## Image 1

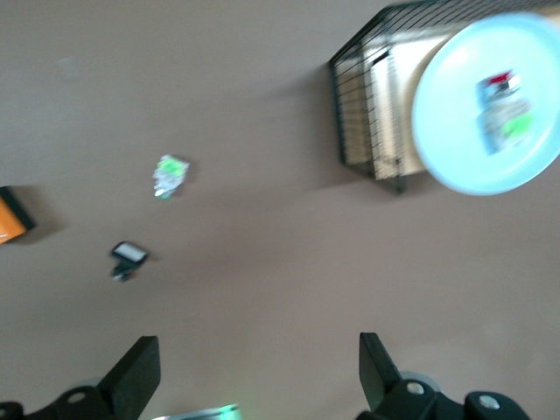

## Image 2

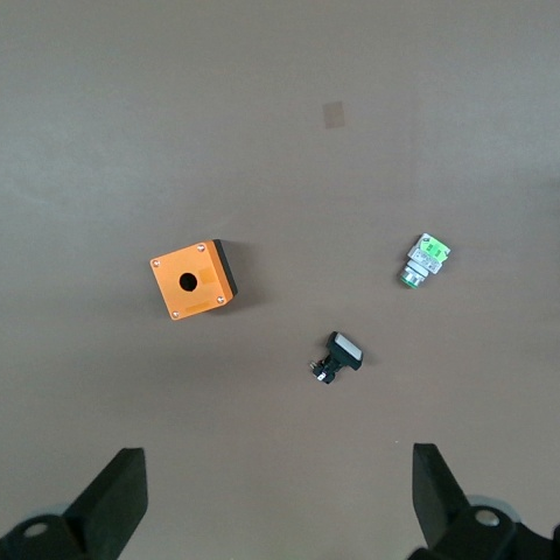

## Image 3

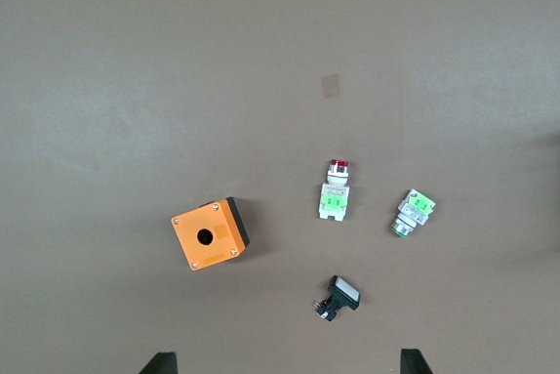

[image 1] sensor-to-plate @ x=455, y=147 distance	37.7cm
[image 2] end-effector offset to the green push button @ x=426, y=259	right by 14.7cm, up by 5.9cm, forward by 38.0cm
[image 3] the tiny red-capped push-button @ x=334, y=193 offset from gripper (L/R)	right by 3.5cm
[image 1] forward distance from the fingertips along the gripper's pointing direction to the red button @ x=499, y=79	20.5cm
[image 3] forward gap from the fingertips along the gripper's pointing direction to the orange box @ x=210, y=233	35.1cm
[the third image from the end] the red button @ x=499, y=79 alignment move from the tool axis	right by 23.8cm, up by 18.5cm
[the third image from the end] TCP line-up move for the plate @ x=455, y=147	right by 20.3cm, up by 11.6cm
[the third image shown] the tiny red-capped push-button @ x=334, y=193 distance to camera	51.5cm
